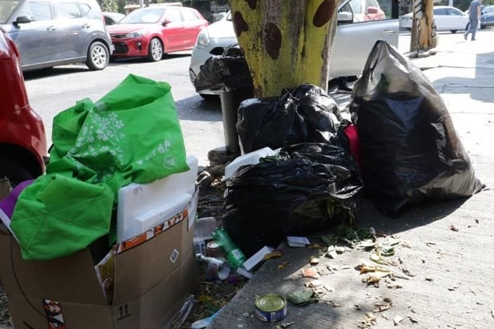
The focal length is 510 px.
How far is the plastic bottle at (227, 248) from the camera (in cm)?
304.9
